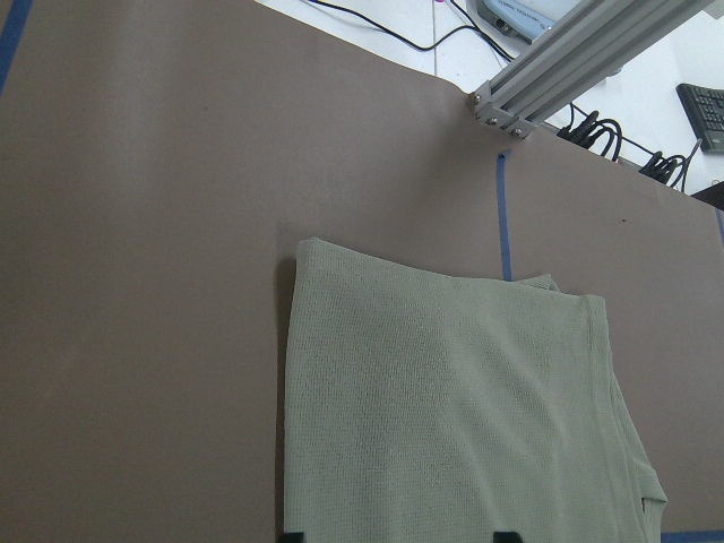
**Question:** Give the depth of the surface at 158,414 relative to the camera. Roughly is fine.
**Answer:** 11 inches

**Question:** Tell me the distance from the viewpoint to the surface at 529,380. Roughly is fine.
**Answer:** 17 inches

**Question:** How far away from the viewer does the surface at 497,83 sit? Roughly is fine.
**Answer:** 19 inches

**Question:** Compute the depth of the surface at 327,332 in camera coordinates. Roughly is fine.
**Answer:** 14 inches

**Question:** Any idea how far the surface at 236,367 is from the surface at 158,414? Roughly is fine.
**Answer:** 2 inches

